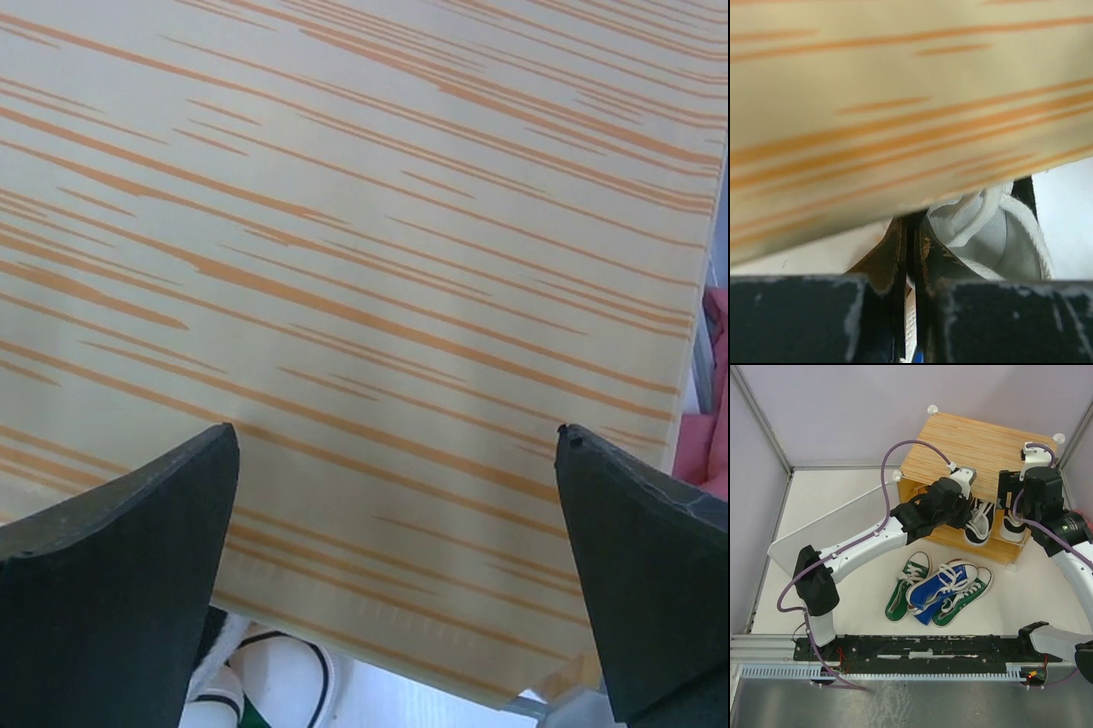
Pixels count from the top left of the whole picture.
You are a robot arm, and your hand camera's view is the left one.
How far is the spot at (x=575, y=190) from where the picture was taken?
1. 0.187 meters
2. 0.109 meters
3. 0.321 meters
1.
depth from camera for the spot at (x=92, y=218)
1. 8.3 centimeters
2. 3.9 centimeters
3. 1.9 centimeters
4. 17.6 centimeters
4.
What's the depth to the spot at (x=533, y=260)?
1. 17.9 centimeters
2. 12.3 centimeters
1.
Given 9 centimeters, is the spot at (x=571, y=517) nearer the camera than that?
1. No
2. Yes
1.
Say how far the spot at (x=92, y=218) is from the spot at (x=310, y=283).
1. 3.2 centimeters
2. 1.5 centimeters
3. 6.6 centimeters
3.
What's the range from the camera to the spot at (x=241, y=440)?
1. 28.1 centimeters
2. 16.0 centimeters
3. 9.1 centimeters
2.
